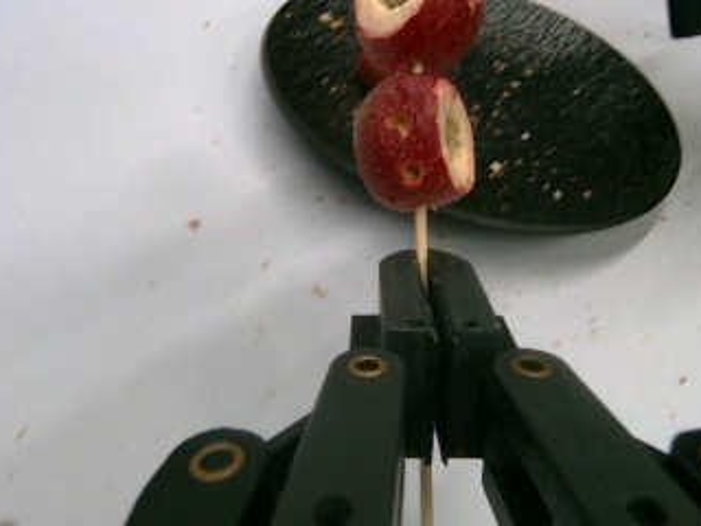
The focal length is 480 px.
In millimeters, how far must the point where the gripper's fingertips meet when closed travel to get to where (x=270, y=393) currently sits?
61

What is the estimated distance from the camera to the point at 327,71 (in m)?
0.229

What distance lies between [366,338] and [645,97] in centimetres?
24.7

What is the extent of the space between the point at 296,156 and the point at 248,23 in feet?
0.372

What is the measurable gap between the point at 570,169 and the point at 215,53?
7.34 inches

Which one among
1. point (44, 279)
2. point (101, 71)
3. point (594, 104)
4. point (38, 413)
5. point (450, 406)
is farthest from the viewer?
point (594, 104)

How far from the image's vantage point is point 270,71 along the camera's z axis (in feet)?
0.674

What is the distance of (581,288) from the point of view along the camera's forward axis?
0.188 m

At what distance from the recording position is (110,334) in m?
0.151

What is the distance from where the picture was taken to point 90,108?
8.31 inches

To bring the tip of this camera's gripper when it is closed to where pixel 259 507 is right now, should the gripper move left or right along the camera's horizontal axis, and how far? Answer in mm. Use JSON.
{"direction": "left", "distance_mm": 25}

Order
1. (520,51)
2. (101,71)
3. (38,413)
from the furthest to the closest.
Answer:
(520,51)
(101,71)
(38,413)

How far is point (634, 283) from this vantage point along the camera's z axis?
19.3 cm

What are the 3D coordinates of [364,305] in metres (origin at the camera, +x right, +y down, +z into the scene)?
(0.005, 0.015, 0.170)

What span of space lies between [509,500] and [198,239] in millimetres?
142

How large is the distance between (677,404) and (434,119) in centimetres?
15.1

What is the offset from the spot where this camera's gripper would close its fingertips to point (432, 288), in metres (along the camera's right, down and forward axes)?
(0.001, -0.003, -0.022)

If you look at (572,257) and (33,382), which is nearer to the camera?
(33,382)

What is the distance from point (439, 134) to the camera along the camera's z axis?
3.11 inches

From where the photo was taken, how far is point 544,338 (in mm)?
171

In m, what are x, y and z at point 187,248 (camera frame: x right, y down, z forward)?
(-0.058, -0.005, 0.174)

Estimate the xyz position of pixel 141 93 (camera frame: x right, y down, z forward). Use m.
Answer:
(-0.096, -0.078, 0.222)

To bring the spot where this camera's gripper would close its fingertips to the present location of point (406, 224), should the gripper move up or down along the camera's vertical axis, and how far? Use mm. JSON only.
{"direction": "up", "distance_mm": 23}

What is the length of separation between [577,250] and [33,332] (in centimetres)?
20.3

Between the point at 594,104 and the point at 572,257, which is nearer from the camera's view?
the point at 572,257

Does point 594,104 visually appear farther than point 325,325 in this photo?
Yes

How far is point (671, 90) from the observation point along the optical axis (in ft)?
0.983
